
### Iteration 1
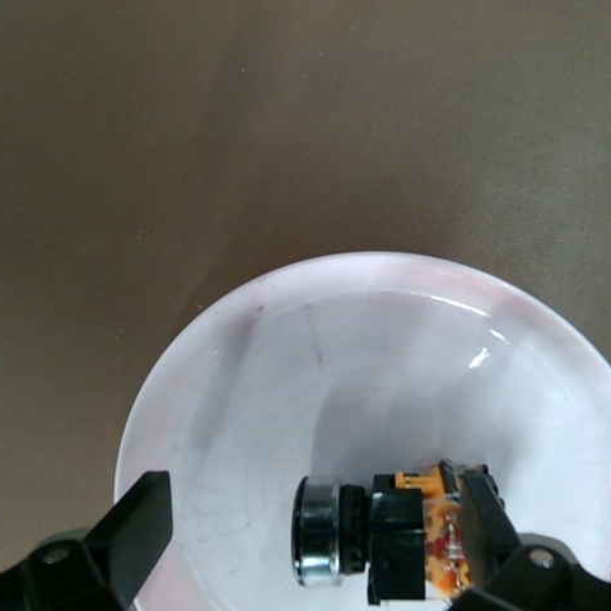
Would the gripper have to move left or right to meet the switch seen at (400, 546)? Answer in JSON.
{"estimate": "right"}

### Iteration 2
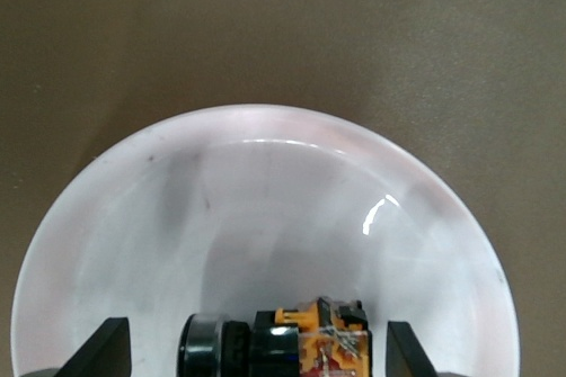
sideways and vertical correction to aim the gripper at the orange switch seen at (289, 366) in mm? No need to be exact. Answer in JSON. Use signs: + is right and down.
{"right_mm": 10, "down_mm": 4}

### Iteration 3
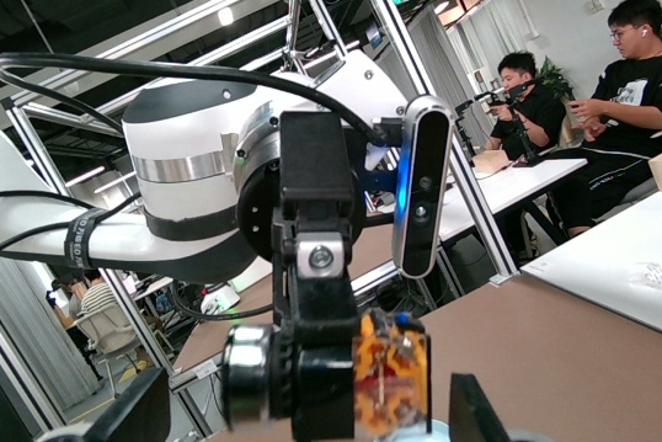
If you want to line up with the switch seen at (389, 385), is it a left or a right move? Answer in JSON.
{"estimate": "right"}
